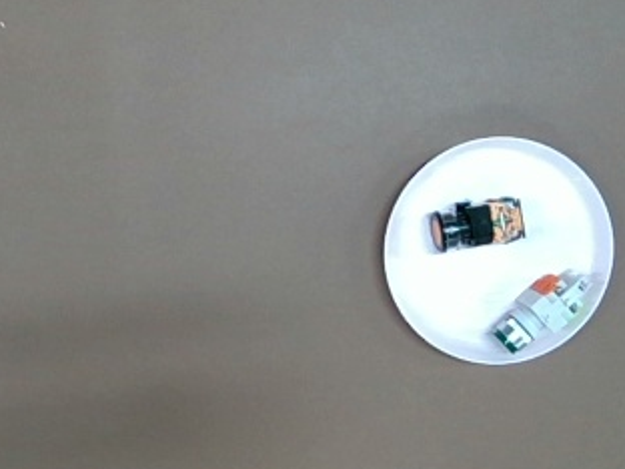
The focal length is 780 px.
Let me know the depth of the point at <51, 153>.
Answer: 24.7 in
Tell me the distance between the camera and the point at <213, 267>.
Answer: 25.4 in
How far does the point at <531, 95> lie from the point of view of this shot?
Answer: 25.7 in
If I'm looking through this camera, how far away is the point at <265, 355>?
Answer: 25.7 in
